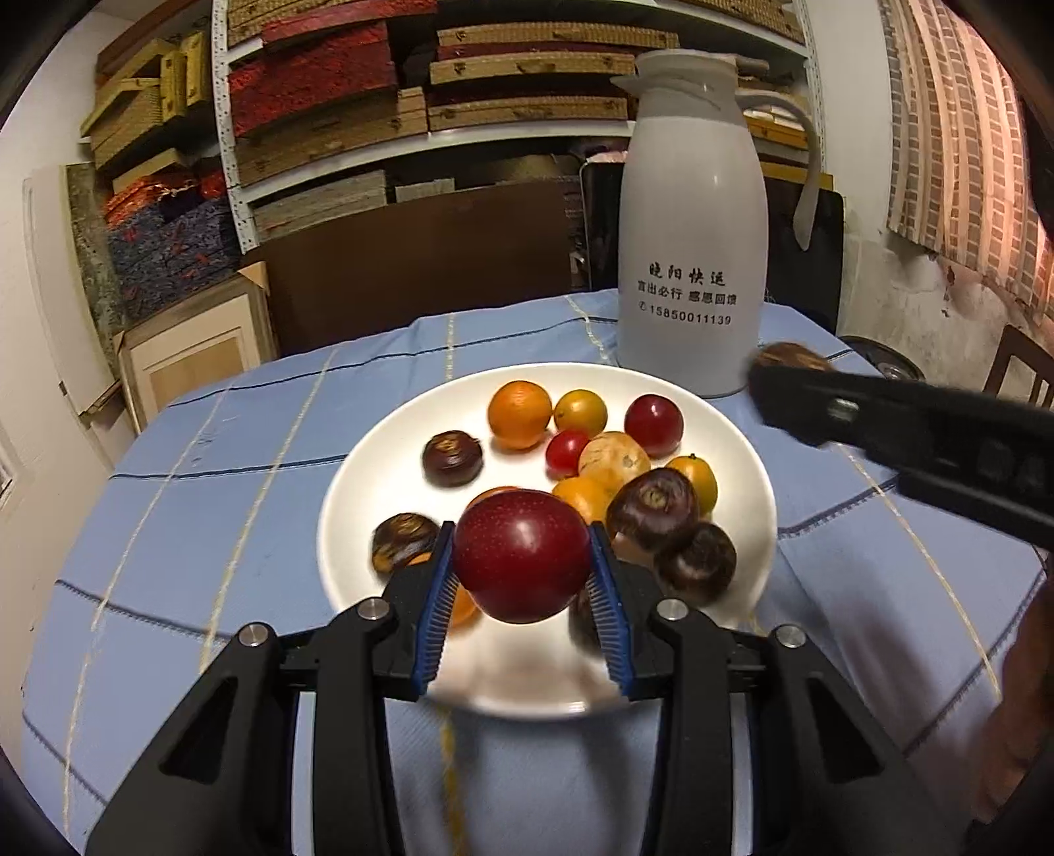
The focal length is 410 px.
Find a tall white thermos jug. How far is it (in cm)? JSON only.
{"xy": [690, 263], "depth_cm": 26.7}
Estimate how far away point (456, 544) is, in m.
0.103
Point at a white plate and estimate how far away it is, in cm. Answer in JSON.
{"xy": [396, 455], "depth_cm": 27.0}
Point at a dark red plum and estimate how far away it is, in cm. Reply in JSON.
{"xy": [522, 554], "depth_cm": 9.4}
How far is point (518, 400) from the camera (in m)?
0.261
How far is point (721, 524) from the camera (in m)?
0.207
